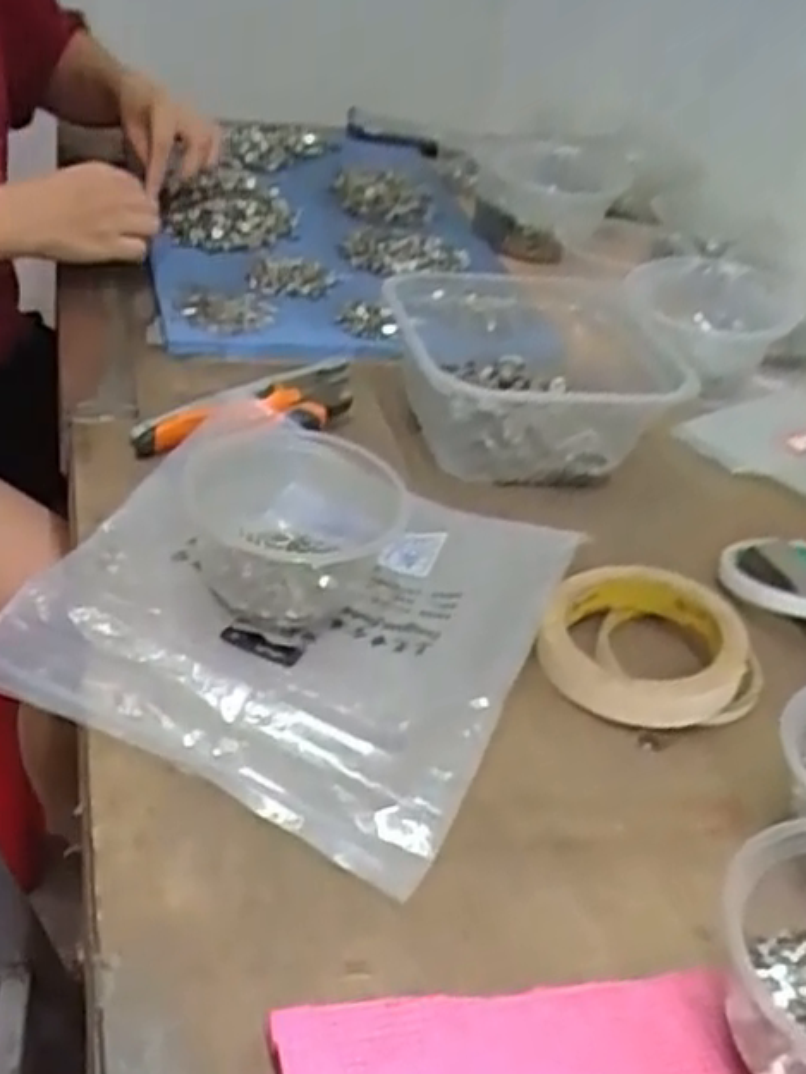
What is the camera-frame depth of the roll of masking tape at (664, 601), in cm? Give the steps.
Edges: (536, 647), (752, 647)
Real size across the line of sight: about 10.8 cm
Size in the image = 752 - 536 = 216 px
Focal length: about 1130 px
Depth = focal length * real size / size in the image = 1130 * 10.8 / 216 = 56.5 cm
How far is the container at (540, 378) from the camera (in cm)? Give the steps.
Edges: (404, 382), (699, 382)
Real size across the line of sight: about 19.9 cm
Size in the image = 699 - 404 = 295 px
Depth = focal length * real size / size in the image = 1130 * 19.9 / 295 = 76.2 cm
